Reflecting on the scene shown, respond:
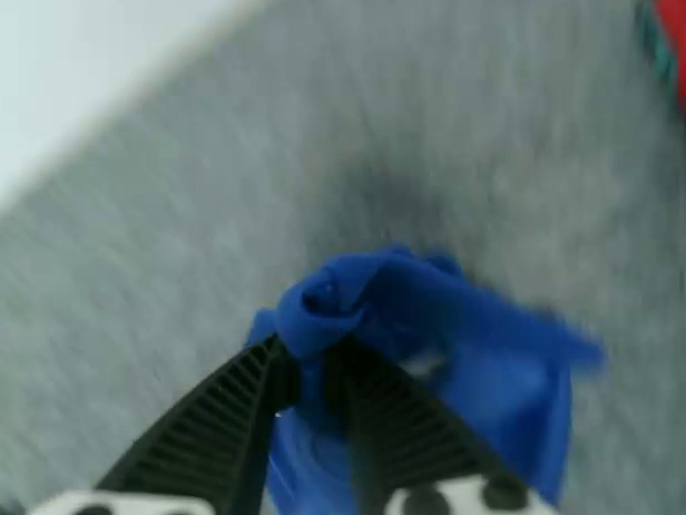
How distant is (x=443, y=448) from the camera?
87mm

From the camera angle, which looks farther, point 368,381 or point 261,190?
point 261,190

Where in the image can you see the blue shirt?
(429, 313)

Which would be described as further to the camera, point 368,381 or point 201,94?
point 201,94

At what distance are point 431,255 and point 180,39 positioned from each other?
0.889 feet

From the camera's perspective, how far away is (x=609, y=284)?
31.1cm

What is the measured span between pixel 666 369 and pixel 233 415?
0.29m

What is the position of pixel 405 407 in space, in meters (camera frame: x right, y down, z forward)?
(0.012, 0.029, 0.099)

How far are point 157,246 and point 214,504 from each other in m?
0.32

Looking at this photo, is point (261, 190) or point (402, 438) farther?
point (261, 190)

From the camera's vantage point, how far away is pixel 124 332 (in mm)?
354

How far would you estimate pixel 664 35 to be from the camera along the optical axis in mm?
334

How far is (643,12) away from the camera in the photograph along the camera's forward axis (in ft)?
1.17

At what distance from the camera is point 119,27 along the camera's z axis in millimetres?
371

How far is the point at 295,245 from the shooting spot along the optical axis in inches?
13.91

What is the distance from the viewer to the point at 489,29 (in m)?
0.38

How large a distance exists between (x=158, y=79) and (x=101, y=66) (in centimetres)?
4.6

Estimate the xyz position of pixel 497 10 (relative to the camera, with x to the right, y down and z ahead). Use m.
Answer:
(0.118, -0.188, 0.387)
